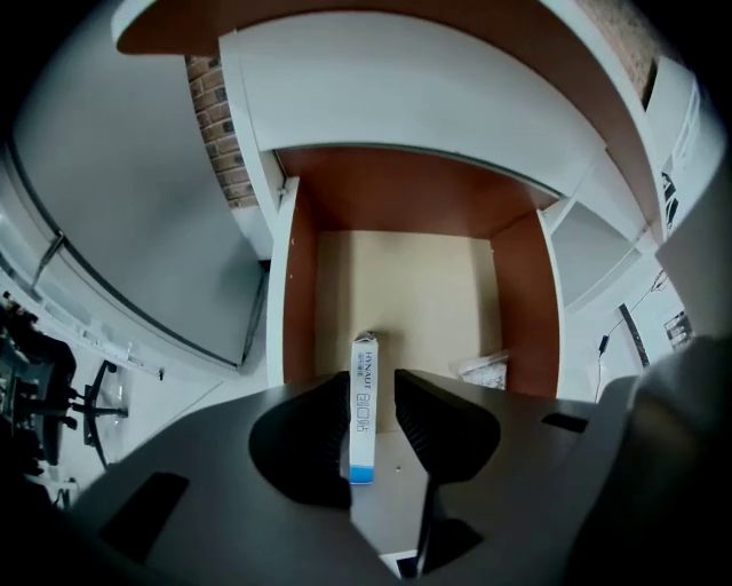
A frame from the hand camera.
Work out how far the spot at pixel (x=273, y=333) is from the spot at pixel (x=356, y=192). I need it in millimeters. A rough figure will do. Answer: 153
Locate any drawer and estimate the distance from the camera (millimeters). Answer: (x=300, y=298), 159 mm
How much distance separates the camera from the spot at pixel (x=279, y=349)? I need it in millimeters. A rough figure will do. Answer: 117
